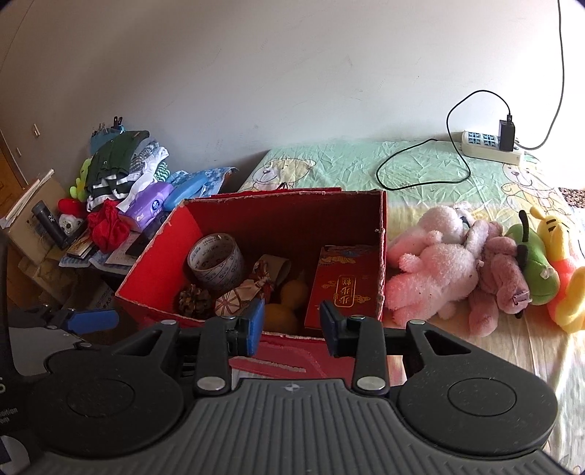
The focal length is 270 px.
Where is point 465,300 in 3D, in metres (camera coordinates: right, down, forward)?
(0.224, 0.083, 0.294)

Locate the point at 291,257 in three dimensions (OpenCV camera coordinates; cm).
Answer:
(-0.3, 3.2, 41.5)

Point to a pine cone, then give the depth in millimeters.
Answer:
(195, 300), 358 millimeters

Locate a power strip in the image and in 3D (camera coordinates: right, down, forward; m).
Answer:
(488, 144), at (0.465, -0.219, 0.497)

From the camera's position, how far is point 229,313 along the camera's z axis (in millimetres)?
320

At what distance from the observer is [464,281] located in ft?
0.85

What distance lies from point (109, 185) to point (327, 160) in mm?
622

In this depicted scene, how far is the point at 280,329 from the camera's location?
0.946 ft

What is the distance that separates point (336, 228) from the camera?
0.35 metres

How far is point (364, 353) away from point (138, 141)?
849 mm

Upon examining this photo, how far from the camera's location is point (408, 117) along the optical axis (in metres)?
0.60

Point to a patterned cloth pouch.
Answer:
(241, 298)

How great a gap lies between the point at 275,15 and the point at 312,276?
0.61m

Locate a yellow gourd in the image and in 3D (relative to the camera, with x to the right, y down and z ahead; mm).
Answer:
(289, 292), at (-5, 70, 335)

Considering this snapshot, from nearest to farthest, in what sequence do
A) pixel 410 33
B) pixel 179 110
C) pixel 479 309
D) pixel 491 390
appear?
pixel 491 390, pixel 479 309, pixel 410 33, pixel 179 110

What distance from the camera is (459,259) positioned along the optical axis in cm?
26.1

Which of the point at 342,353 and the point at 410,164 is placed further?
the point at 410,164

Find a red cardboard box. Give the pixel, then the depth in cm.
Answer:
[154, 256], 33.1 cm

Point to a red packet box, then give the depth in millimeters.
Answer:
[346,285], 314 millimeters

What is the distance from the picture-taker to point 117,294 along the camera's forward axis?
0.874 ft

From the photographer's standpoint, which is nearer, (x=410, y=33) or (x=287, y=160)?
(x=410, y=33)

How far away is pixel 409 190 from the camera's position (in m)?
0.49

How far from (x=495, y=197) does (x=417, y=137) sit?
11.40 inches
